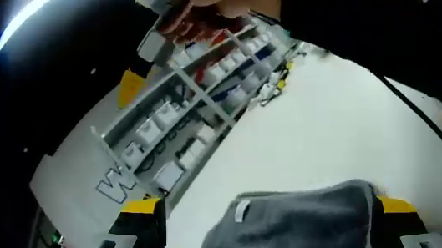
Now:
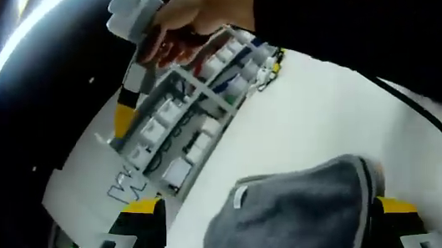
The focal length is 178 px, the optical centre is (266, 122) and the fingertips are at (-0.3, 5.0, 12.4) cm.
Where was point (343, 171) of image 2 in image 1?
[353, 196]
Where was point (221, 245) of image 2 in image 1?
out of view
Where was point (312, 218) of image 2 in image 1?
[320, 236]
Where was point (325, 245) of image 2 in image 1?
out of view
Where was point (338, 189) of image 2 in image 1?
[347, 212]
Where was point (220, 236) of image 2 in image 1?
out of view
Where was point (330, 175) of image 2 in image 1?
[340, 198]
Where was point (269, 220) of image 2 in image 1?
[275, 236]
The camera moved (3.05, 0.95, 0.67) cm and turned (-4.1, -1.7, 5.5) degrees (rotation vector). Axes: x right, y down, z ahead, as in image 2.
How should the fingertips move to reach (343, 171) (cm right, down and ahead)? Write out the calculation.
Match in image 1: (353, 196)
Lens distortion: too large to triangulate
Depth by eye ≈ 17.1 cm
Right of the camera ≈ 8.2 cm
Down from the camera ≈ 5.2 cm
From the fingertips = (right, down, depth) − fingertips = (8.2, 5.2, 17.1) − (-0.3, 5.0, 12.4) = (8.5, 0.2, 4.7) cm
If I closed now, would that point be between the fingertips? no
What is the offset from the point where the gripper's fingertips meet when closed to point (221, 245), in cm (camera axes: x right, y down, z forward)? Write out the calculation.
Match in image 1: out of view, so can't triangulate
Depth by eye ≈ 27.3 cm
Right of the camera ≈ -8.7 cm
Down from the camera ≈ 23.6 cm
From the fingertips = (right, down, depth) − fingertips = (-8.7, 23.6, 27.3) − (-0.3, 5.0, 12.4) = (-8.4, 18.6, 14.9) cm
If I closed now, would that point be between the fingertips? no
